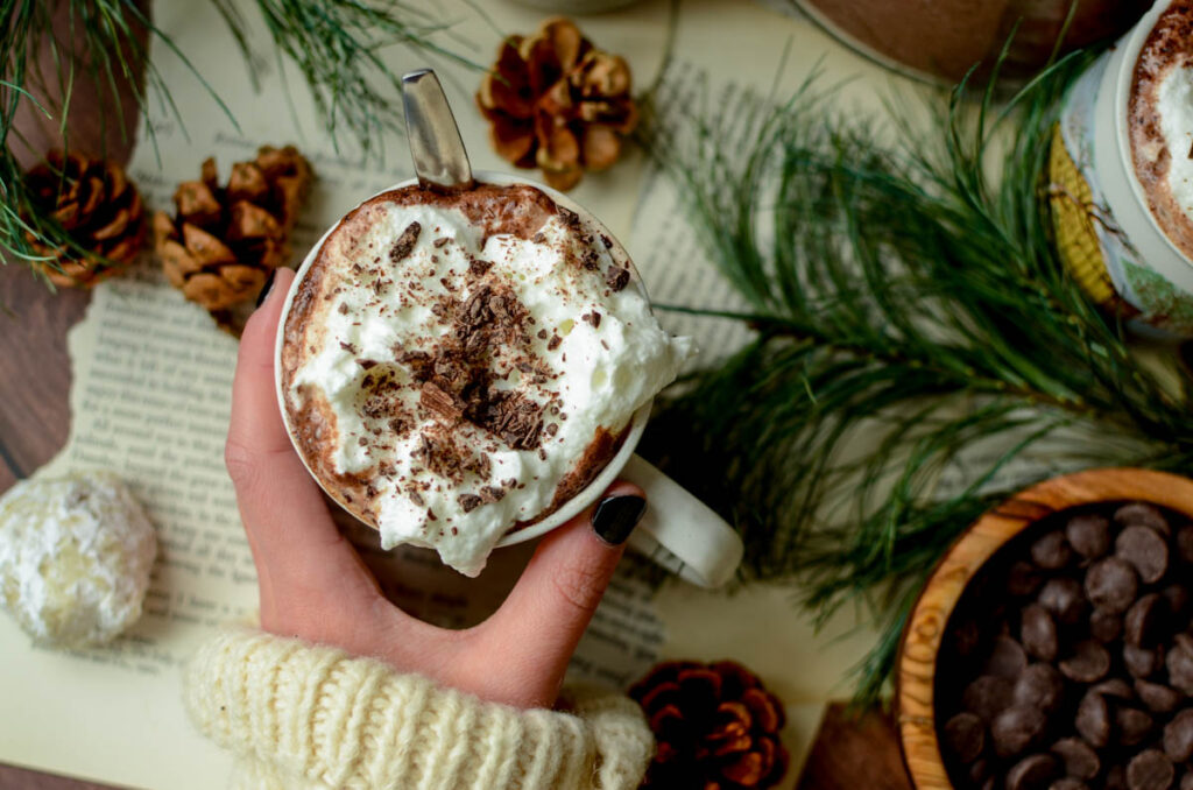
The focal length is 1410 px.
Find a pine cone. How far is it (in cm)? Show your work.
Position in the image: (557, 103)
Edges: (512, 36), (601, 168)
Size in the image = √((601 − 512)² + (168 − 36)²) = 159 px
Actual size ≈ 4.4 cm
Distance from the camera = focal length × actual size ÷ size in the image = 1410 × 4.4 ÷ 159 = 39.0 cm
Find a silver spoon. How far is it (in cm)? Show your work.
Position in the image: (433, 134)
Edges: (414, 71), (451, 191)
Size in the image = √((451 − 414)² + (191 − 71)²) = 126 px
Actual size ≈ 2.8 cm
Distance from the camera = focal length × actual size ÷ size in the image = 1410 × 2.8 ÷ 126 = 31.3 cm
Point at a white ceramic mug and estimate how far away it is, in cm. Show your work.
Position in the image: (668, 501)
Edges: (320, 240), (733, 570)
Size in the image = √((733 − 320)² + (570 − 240)²) = 529 px
Actual size ≈ 12.0 cm
Distance from the camera = focal length × actual size ÷ size in the image = 1410 × 12.0 ÷ 529 = 32.0 cm
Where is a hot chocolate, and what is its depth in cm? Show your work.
Position in the image: (467, 362)
Edges: (303, 452), (633, 274)
Size in the image = √((633 − 303)² + (452 − 274)²) = 375 px
Actual size ≈ 8.1 cm
Distance from the camera = focal length × actual size ÷ size in the image = 1410 × 8.1 ÷ 375 = 30.5 cm
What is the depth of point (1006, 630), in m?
0.366
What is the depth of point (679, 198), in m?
0.403
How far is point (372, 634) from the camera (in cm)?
33.8
